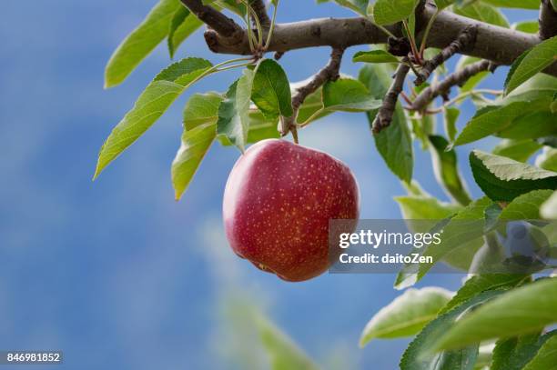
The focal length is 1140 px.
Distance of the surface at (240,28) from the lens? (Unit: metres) Relative to the camera, the surface at (240,28) sits at a depth of 0.655 metres.
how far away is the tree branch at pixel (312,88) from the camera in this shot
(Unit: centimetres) The tree branch at pixel (312,88) has a depth from the camera of 69.1 centimetres.
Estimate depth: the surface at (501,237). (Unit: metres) In camera coordinates, the surface at (501,237) has a depth of 0.646 metres.
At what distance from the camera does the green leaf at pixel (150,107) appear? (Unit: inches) The distance between the lens and the green leaf at pixel (150,107) is 24.4 inches.
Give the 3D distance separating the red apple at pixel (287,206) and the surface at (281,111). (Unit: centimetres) The red apple at pixel (287,206) and the surface at (281,111) sit about 5.7 centimetres from each other.
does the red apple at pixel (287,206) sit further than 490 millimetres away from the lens Yes.
